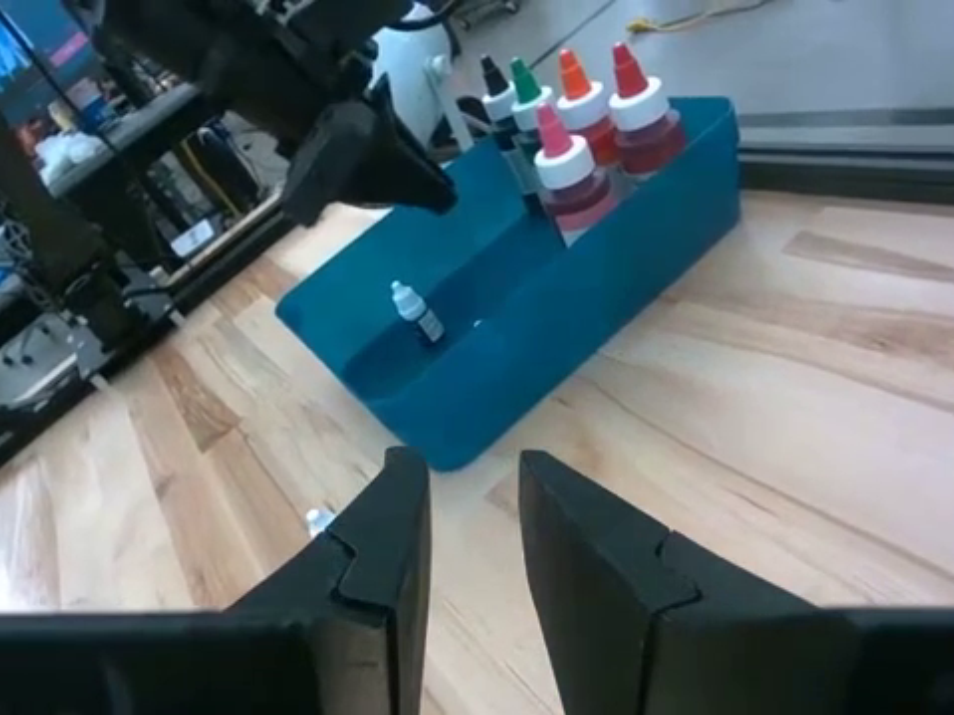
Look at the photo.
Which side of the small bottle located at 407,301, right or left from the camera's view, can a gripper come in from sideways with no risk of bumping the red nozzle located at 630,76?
left
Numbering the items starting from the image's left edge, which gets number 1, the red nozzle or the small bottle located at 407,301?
the small bottle
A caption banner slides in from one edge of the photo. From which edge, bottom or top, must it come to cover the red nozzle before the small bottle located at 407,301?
top
